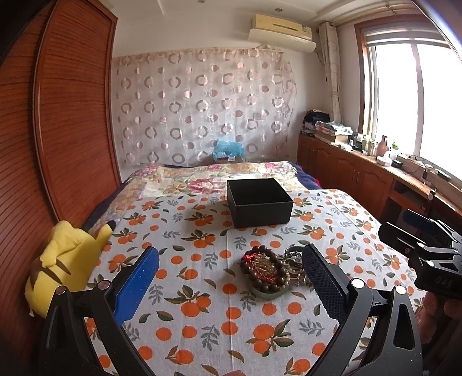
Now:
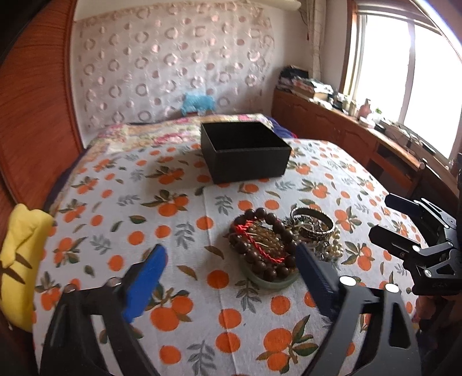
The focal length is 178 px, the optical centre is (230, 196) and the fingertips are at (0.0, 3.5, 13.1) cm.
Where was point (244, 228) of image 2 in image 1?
[249, 257]
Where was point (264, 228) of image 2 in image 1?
[265, 259]
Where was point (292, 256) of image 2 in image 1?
[280, 278]
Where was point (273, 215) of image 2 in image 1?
[270, 250]
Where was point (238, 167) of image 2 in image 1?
[252, 217]
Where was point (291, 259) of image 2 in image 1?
[280, 280]
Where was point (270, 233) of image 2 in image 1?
[267, 262]
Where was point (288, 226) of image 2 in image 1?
[283, 258]
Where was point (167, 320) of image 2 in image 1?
[192, 310]
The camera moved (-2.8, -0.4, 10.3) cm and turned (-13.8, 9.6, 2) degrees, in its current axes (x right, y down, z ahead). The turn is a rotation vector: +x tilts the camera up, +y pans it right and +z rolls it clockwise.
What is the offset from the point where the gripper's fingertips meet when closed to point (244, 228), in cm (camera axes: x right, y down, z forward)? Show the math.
In image 1: (249, 257)
Lens distortion: too large to triangulate
Depth by eye ≈ 18.0 cm
Right of the camera = (x − centre x) × depth / focal length = (244 − 230) × 18.0 / 178 = 1.4 cm
Down from the camera = (y − centre y) × depth / focal length = (228 − 196) × 18.0 / 178 = 3.2 cm
Offset = (right, down, depth) − fingertips = (1.4, 3.2, 18.0) − (0.0, 3.5, 13.1) = (1.4, -0.3, 4.9) cm
Between the fingers? no
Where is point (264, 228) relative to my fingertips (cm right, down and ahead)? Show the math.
In image 1: (265, 259)
Lens distortion: small
With the camera's turn undone = (265, 259) rotated by (13.8, -9.6, -2) degrees = (235, 212)
Shift in x = 235 − 264 = -29 px
Pixels from centre = 235 − 230 = 5 px
Depth = (focal length × move right − pixels from centre × move ahead) / shift = (178 × (-2.8) − 5 × 10.3) / (-29) = (-498.4 − 51.5) / (-29) = -549.9 / (-29) = 19.0 cm
Right of the camera = (x − centre x) × depth / focal length = (264 − 230) × 19.0 / 178 = 3.6 cm
Down from the camera = (y − centre y) × depth / focal length = (228 − 196) × 19.0 / 178 = 3.4 cm
Offset = (right, down, depth) − fingertips = (3.6, 3.4, 19.0) − (0.0, 3.5, 13.1) = (3.6, -0.1, 5.9) cm
Between the fingers? no
